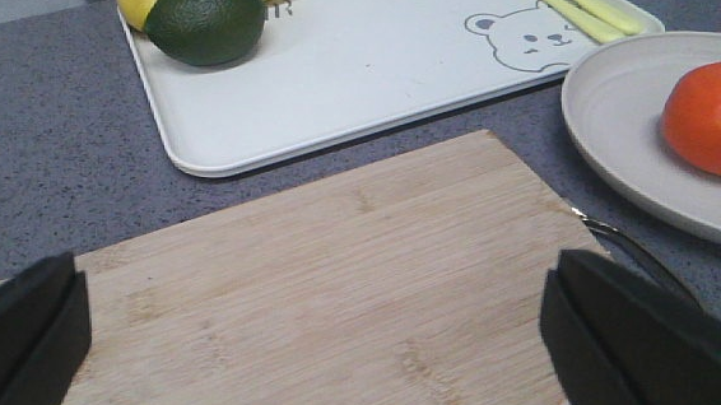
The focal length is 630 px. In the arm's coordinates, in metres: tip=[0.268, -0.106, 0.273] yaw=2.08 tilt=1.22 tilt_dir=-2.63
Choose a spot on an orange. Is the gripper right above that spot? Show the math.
Orange: at (691, 117)
Going straight down, the gripper lands: below the picture
Offset right in the picture ≈ 0.212 m
Offset up in the picture ≈ 0.213 m
Picture right, in the arm's axes = (cos(yaw), sin(yaw)) = (cos(2.08), sin(2.08)) = (-0.487, 0.873)
Picture up, in the arm's axes = (-sin(yaw), cos(yaw)) = (-0.873, -0.487)
Move = offset right * picture right + offset up * picture up = 0.212 * (-0.487, 0.873) + 0.213 * (-0.873, -0.487) = (-0.289, 0.081) m
Goal = tip + move = (0.268, -0.106) + (-0.289, 0.081) = (-0.021, -0.025) m
Length of the move = sqrt((-0.289)^2 + 0.081^2) = 0.300 m
Lined up (within 0.02 m)? 0.300 >= 0.02, so no
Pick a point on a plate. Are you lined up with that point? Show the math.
Plate: at (617, 87)
Going straight down, the gripper lands: below the picture
Offset right in the picture ≈ 0.209 m
Offset up in the picture ≈ 0.288 m
Picture right, in the arm's axes = (cos(yaw), sin(yaw)) = (cos(2.08), sin(2.08)) = (-0.487, 0.873)
Picture up, in the arm's axes = (-sin(yaw), cos(yaw)) = (-0.873, -0.487)
Move = offset right * picture right + offset up * picture up = 0.209 * (-0.487, 0.873) + 0.288 * (-0.873, -0.487) = (-0.353, 0.042) m
Goal = tip + move = (0.268, -0.106) + (-0.353, 0.042) = (-0.085, -0.064) m
Length of the move = sqrt((-0.353)^2 + 0.042^2) = 0.355 m
Lined up (within 0.02 m)? 0.355 >= 0.02, so no
